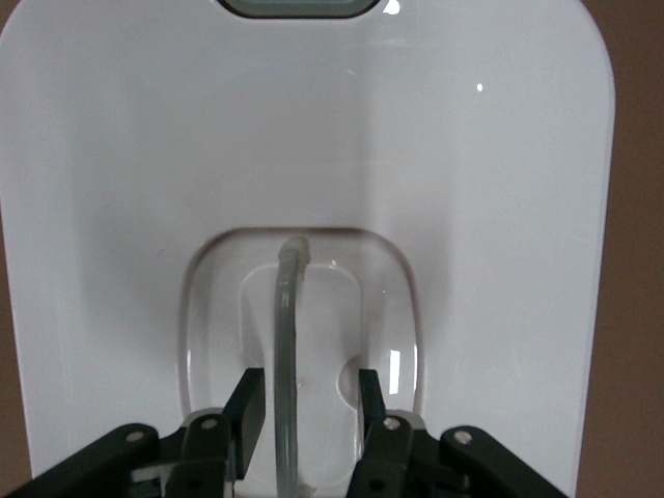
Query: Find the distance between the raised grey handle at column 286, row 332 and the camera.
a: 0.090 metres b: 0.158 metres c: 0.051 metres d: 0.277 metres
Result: b: 0.158 metres
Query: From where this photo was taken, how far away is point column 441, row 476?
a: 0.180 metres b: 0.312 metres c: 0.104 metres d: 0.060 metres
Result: c: 0.104 metres
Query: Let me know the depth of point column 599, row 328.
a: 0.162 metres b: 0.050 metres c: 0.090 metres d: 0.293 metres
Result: a: 0.162 metres
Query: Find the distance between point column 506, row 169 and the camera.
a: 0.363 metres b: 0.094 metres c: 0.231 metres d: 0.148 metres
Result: d: 0.148 metres
